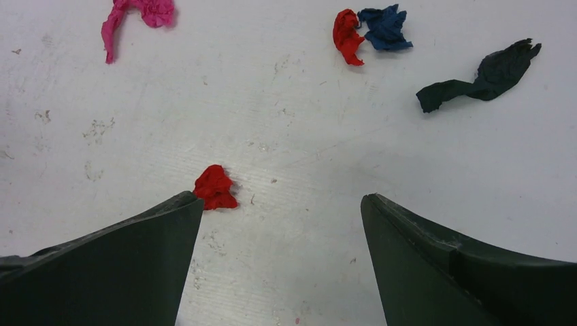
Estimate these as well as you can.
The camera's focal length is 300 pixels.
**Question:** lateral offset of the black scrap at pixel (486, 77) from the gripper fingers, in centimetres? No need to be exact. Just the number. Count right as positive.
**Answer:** +20

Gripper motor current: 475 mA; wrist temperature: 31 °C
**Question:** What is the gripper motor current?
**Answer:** The gripper motor current is 475 mA.

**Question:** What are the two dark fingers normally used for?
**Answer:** Gripping and picking up objects.

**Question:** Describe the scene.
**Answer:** Several crumpled scraps of cloth or paper in pink, red, blue and a very dark colour lie scattered on a white, smudged surface. Two dark gripper fingers reach in from the lower left and lower right.

